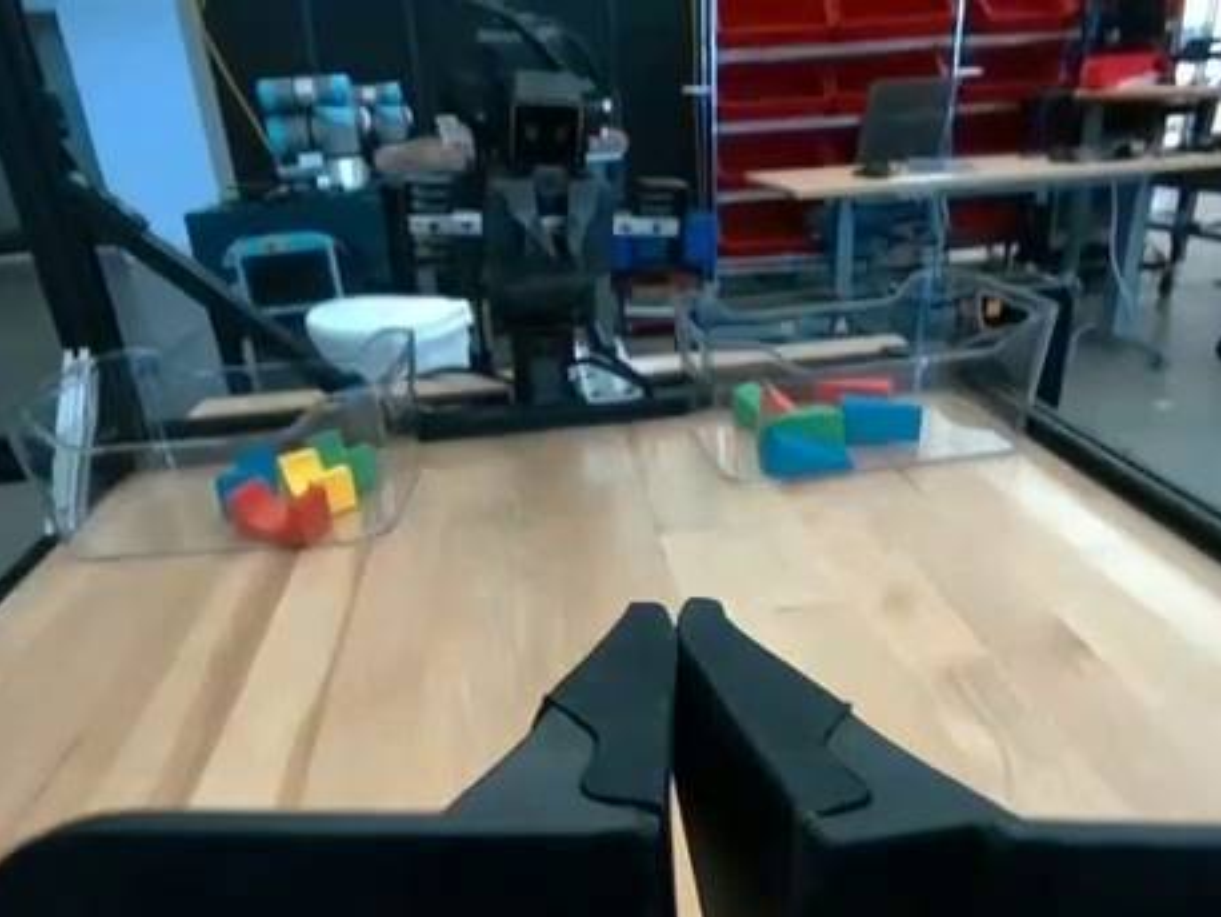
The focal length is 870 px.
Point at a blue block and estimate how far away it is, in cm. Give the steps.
Location: (883, 422)
Opposite edges: (846, 421), (921, 421)
Apparent span = 921 - 846 = 75 px
True span ≈ 5.5 cm
Distance from the camera = focal length × true span / apparent span = 870 × 5.5 / 75 = 63.8 cm
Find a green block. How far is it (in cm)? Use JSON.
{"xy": [361, 457], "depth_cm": 57.6}
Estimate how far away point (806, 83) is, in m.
3.839
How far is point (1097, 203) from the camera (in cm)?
362.0
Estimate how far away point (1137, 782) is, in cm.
33.9
